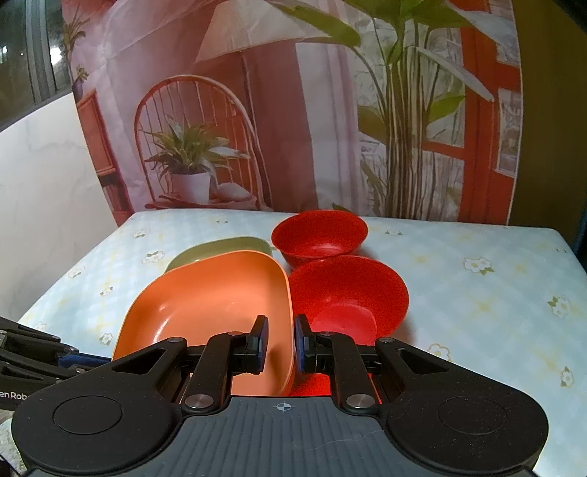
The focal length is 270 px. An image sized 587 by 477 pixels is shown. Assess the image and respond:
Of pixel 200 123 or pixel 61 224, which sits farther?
pixel 61 224

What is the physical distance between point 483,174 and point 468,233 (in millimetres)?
117

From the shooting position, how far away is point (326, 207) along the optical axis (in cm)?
56.2

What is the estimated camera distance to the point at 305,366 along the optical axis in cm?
9.5

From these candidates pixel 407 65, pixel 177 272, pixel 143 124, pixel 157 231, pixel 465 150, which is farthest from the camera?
pixel 143 124

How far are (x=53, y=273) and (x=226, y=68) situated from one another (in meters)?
1.129

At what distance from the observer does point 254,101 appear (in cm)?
47.8

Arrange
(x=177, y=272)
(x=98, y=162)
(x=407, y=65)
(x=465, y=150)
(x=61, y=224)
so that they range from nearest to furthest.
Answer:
(x=177, y=272)
(x=407, y=65)
(x=465, y=150)
(x=98, y=162)
(x=61, y=224)

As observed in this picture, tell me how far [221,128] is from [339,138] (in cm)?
25.7

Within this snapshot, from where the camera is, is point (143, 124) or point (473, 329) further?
point (143, 124)

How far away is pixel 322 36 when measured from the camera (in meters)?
0.350

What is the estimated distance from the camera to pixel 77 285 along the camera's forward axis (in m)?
0.424

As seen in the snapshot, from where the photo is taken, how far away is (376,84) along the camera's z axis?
0.370m

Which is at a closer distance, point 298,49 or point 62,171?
point 298,49

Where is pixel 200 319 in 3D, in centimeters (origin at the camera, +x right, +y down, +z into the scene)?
(-6.0, 4.7, 19.6)

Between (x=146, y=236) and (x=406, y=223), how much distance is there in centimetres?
50.2

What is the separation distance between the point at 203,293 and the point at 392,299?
16.8cm

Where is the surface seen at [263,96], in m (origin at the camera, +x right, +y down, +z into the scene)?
(-0.034, -0.309, 0.464)

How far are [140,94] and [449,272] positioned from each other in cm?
78.1

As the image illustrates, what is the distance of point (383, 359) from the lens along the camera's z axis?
7.9cm

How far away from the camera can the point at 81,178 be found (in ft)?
2.980

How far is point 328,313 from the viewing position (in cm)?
27.8

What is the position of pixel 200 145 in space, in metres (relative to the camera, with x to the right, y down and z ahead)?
(-0.190, -0.263, 0.593)
